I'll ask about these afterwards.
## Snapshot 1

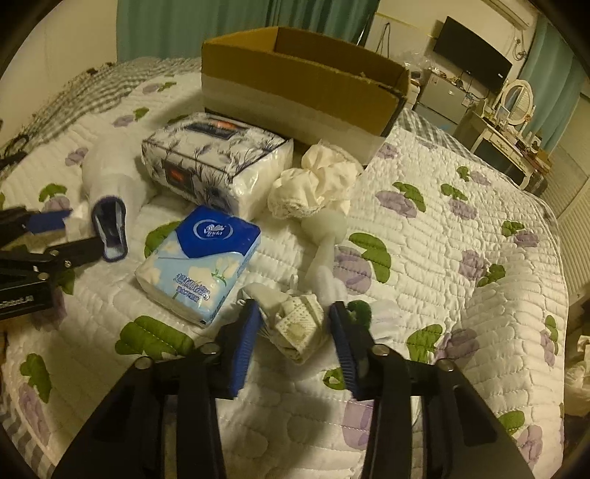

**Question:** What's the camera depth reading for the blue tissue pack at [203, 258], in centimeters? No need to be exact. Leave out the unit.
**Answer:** 12

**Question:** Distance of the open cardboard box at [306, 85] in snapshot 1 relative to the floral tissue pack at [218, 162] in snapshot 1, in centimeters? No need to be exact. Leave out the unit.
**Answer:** 11

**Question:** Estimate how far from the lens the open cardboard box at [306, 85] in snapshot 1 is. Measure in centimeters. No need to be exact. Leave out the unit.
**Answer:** 16

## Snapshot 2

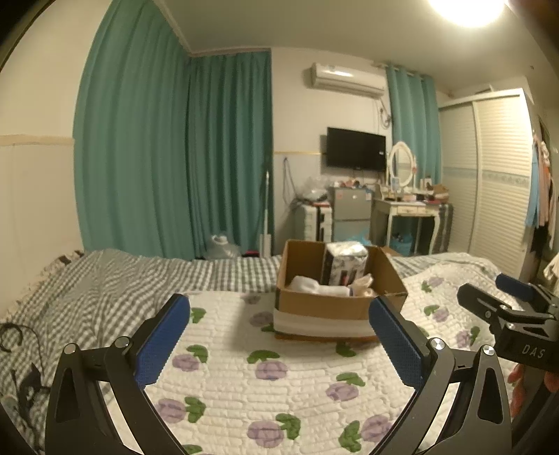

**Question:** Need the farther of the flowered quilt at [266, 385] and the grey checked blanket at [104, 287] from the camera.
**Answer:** grey checked blanket

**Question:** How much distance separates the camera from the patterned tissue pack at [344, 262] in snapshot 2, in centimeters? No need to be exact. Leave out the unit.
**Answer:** 40

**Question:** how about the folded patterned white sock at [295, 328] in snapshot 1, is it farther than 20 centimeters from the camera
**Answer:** No

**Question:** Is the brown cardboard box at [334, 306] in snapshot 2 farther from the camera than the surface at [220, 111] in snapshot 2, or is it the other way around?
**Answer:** surface at [220, 111] in snapshot 2

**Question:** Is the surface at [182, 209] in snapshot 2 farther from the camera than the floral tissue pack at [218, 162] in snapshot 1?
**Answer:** Yes

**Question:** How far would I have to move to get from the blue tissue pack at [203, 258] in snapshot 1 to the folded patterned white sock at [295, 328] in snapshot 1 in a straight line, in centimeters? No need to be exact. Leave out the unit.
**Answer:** 6

